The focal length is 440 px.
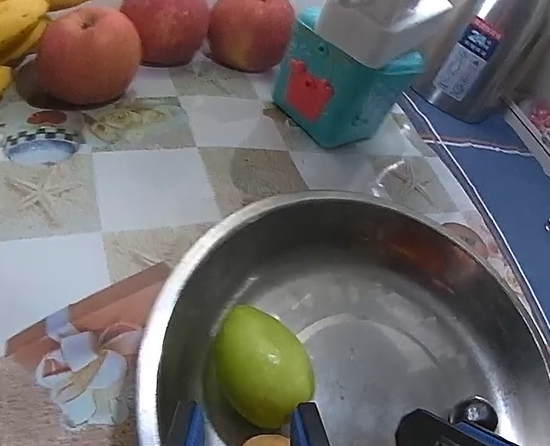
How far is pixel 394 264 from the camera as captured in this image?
0.259 m

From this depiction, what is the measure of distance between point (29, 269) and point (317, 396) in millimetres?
154

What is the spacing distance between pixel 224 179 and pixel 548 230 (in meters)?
0.331

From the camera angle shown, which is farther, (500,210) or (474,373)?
(500,210)

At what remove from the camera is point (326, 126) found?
0.313 metres

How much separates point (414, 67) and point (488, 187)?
15.4cm

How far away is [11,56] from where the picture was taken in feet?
0.862

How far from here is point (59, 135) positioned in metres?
0.252

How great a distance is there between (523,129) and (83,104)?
0.546 metres

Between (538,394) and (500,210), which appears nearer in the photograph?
(538,394)

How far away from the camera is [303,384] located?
16.6cm

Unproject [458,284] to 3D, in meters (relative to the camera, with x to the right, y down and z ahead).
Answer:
(0.115, 0.035, 0.257)

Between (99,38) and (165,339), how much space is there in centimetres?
19.8

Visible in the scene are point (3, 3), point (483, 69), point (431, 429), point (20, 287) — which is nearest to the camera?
point (431, 429)

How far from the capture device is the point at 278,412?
0.162m

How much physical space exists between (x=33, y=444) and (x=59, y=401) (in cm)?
2.2

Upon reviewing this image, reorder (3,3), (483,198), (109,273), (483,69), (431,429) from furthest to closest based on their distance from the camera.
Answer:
(483,69) > (483,198) > (3,3) > (109,273) > (431,429)

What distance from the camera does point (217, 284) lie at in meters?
0.199

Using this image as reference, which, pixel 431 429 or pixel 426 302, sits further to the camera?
pixel 426 302

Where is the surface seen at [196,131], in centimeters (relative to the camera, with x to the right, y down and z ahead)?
(-5.2, -6.4, 29.2)

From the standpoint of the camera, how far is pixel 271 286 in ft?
0.740

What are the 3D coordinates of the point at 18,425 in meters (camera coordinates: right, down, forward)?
(-0.106, 0.080, 0.145)

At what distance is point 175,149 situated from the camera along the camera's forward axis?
27.3 cm
